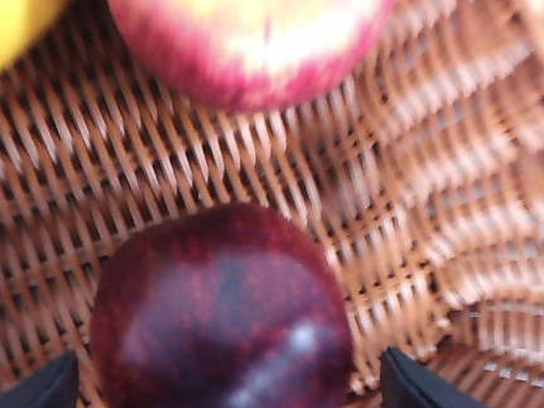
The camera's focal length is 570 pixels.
Q: How far would my fingertips travel in a straight line to get to the wicker basket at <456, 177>?
A: Roughly 8.5 centimetres
Q: What move in the plane normal to the approach direction makes the tool tip face the apple at <220, 336> head-on?
A: 0.3 centimetres left, then 1.3 centimetres up
